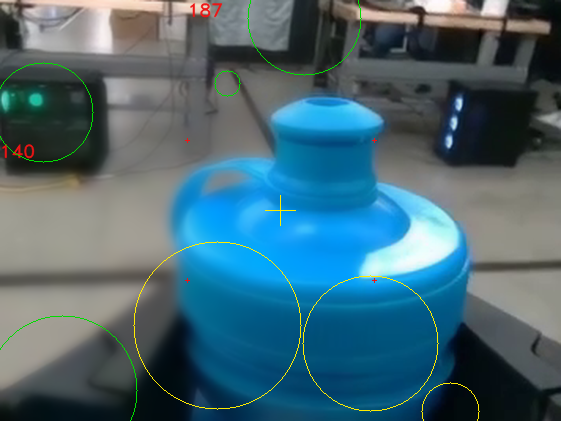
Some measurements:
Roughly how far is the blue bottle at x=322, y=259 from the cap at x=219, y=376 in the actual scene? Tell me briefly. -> Best guess: 2 cm.
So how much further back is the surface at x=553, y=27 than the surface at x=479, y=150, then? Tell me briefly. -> Estimated 63 cm.
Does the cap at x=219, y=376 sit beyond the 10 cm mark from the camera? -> no
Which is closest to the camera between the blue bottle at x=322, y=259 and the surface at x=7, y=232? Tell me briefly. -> The blue bottle at x=322, y=259 is nearer.
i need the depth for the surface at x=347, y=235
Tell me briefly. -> Depth: 8 cm.
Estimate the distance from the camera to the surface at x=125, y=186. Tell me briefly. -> That's 248 cm.
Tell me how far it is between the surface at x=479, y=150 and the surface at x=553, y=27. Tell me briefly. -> 140 cm or so.
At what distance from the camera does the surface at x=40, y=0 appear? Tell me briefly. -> It's roughly 232 cm from the lens.
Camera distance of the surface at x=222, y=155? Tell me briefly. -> It's about 300 cm away.
